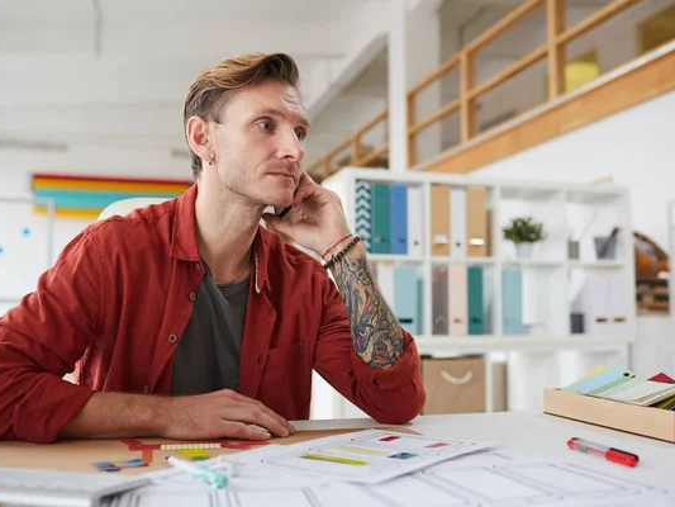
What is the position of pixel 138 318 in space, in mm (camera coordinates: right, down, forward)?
(-384, 126, 1296)

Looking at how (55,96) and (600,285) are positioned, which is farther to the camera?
(55,96)

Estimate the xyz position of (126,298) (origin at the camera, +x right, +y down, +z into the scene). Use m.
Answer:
(-0.40, 0.09, 1.28)

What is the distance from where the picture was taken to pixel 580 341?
3354 millimetres

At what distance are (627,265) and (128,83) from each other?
662 centimetres

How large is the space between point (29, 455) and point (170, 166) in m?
9.17

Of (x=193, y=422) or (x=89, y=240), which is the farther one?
(x=89, y=240)

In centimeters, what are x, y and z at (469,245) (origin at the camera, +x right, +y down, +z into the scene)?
(62, -4, 321)

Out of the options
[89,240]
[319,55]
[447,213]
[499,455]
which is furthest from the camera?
[319,55]

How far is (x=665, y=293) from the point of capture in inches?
144

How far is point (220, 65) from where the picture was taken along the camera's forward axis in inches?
58.2

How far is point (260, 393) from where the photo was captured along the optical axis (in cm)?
139

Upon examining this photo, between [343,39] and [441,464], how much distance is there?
682 cm

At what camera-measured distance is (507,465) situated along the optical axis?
87 centimetres

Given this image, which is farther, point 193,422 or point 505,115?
point 505,115

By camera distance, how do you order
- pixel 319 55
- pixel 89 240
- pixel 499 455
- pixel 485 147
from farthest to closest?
pixel 319 55 > pixel 485 147 > pixel 89 240 > pixel 499 455

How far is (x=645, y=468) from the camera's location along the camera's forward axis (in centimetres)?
89

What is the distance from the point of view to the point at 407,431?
1.13 meters

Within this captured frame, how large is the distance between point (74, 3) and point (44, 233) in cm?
323

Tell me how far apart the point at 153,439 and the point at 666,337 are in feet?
10.4

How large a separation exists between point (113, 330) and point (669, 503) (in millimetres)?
978

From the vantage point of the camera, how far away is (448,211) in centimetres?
320

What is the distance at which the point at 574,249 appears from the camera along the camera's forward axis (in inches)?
136
